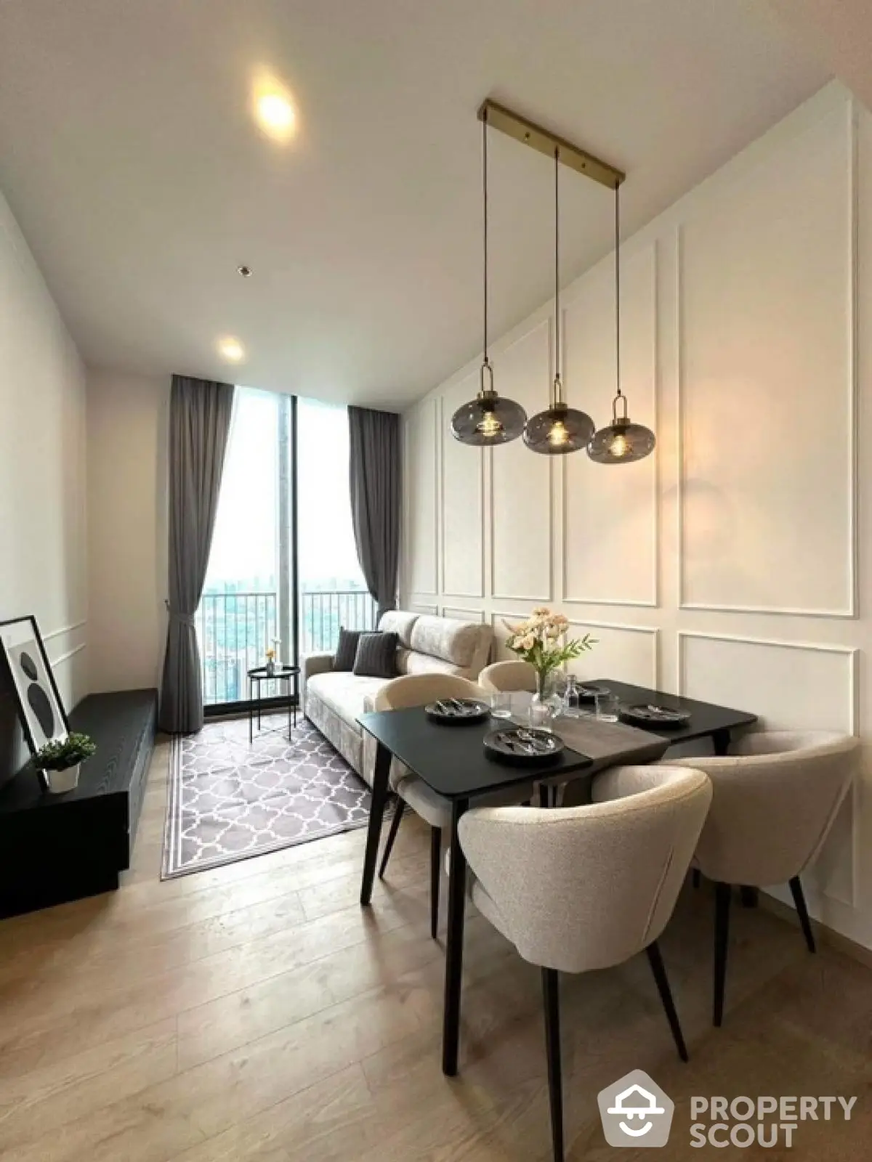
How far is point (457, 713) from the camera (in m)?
1.998
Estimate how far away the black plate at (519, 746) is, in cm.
158.4
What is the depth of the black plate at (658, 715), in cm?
194.2
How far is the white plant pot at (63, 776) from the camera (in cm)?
212.5
